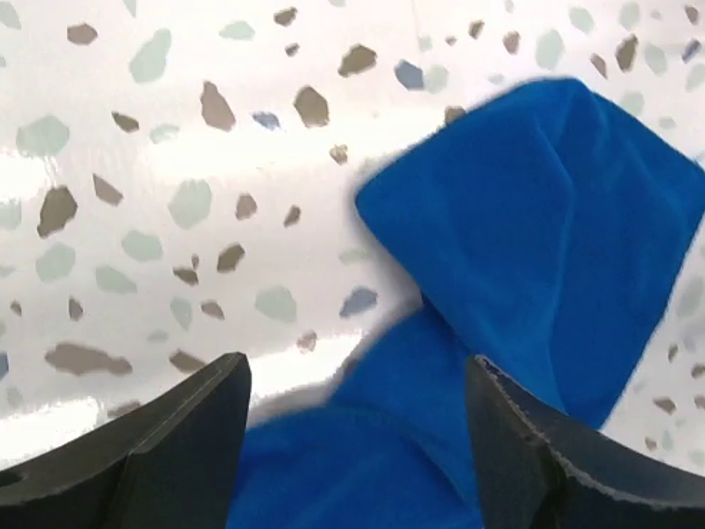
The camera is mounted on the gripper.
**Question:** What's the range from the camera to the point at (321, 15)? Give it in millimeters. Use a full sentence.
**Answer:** The estimated depth of the point at (321, 15) from the camera is 245 mm.

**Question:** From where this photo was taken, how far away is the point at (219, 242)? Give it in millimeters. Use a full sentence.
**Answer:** The estimated depth of the point at (219, 242) from the camera is 239 mm.

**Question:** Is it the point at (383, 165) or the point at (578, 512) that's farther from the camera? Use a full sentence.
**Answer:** Of the point at (383, 165) and the point at (578, 512), the camera is farther from the point at (383, 165).

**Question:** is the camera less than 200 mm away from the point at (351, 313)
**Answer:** No

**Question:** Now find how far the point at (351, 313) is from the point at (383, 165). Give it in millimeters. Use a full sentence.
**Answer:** Going straight from the point at (383, 165) to the point at (351, 313) covers 70 mm.

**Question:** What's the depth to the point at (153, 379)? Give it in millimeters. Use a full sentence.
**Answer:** The point at (153, 379) appears at a camera distance of 235 mm.

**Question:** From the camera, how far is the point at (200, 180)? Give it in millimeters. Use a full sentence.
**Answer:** From where the picture was taken, the point at (200, 180) is about 236 mm away.

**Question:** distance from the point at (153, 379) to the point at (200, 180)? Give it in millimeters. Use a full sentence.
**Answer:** The direct distance between the point at (153, 379) and the point at (200, 180) works out to 85 mm.

